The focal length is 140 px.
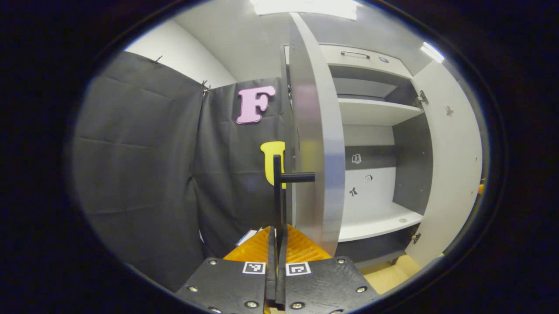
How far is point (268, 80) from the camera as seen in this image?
0.376 m

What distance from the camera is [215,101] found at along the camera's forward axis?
392 mm

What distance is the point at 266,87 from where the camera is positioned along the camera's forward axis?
0.374 meters

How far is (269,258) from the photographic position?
6.6 centimetres

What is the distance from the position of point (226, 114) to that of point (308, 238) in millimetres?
414

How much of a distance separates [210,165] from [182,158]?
0.094 metres

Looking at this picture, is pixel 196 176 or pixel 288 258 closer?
pixel 288 258

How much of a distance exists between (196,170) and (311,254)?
1.428 ft

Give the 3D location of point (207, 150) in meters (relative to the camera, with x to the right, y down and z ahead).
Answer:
(-0.219, -0.028, 0.392)

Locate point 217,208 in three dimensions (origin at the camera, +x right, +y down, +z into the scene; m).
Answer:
(-0.192, 0.179, 0.391)

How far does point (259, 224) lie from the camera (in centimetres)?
37.7

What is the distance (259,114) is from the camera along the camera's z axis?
38.3 centimetres

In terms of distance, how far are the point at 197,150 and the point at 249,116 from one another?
206mm

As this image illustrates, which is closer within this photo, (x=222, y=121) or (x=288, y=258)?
(x=288, y=258)

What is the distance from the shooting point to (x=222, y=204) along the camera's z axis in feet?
1.276

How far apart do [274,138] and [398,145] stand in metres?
0.311

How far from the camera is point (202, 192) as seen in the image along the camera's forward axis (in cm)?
39.6

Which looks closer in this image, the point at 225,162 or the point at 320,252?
the point at 320,252

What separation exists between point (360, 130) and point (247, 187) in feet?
1.075

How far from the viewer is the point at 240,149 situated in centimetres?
38.3

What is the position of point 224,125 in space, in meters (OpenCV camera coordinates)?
(-0.160, -0.112, 0.388)
